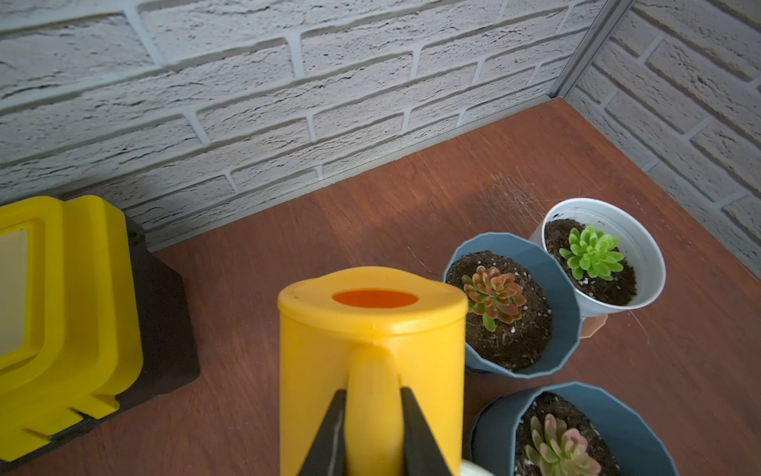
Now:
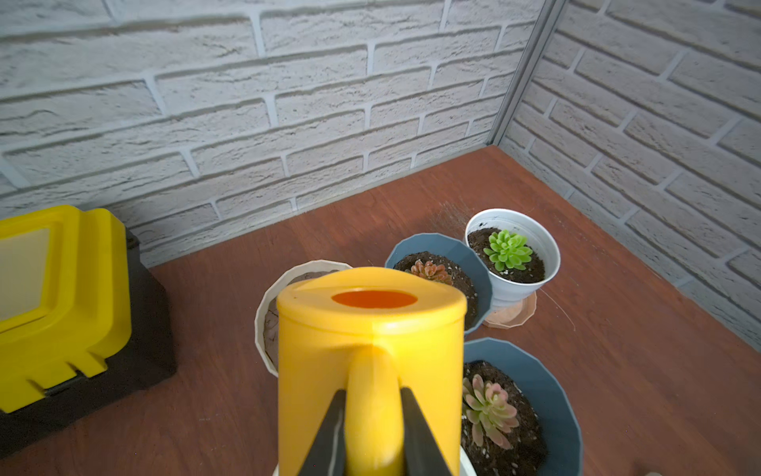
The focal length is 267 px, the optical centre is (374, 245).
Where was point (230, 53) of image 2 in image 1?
out of view
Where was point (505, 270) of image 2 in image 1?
[585, 279]
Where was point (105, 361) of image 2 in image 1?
[115, 398]
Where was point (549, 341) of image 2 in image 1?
[618, 355]
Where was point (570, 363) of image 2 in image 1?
[641, 381]
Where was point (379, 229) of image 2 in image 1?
[421, 208]
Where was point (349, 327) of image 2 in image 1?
moved
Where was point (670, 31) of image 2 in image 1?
out of view
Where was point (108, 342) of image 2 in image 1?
[116, 380]
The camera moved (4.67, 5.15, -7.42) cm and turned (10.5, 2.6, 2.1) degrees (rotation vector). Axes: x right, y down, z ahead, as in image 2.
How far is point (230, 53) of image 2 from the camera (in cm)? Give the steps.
In image 1: out of view, so can't triangulate
Depth: about 34.1 cm
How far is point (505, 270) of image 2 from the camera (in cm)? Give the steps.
In image 1: (585, 279)
Lens distortion: small
Corrected for the turn = (585, 279) rotated by (-10.5, -2.6, -2.1) degrees = (575, 321)
Parallax in x = 575 - 505 = 70 px
Pixels from centre = 575 - 374 = 201 px
Depth = (focal length * move right - pixels from centre * move ahead) / parallax = (267 * 4.67 - 201 * (-7.42)) / 70 = (1246.89 - (-1491.42)) / 70 = 2738.31 / 70 = 39.1 cm
